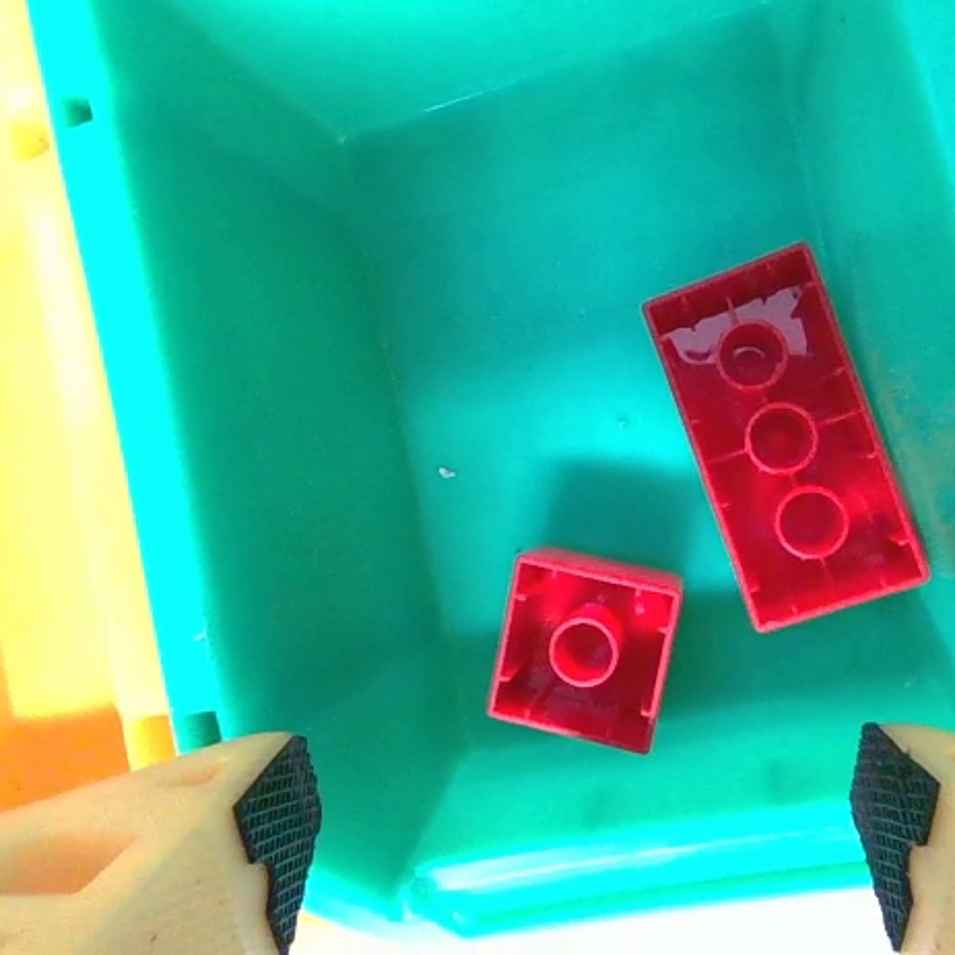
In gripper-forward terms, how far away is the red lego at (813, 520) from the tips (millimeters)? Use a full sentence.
The approach-axis offset between the TCP and the red lego at (813, 520) is 59 millimeters.
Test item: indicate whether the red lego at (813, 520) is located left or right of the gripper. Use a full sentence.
Horizontally, the red lego at (813, 520) is offset from the gripper to the right.
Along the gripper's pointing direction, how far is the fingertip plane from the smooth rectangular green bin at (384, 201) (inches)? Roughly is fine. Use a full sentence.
For the fingertips to be even with the smooth rectangular green bin at (384, 201), the arm must advance 5 inches.
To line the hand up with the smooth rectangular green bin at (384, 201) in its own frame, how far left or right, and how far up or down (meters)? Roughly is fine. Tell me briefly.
It's 0.04 meters left and 0.05 meters up.
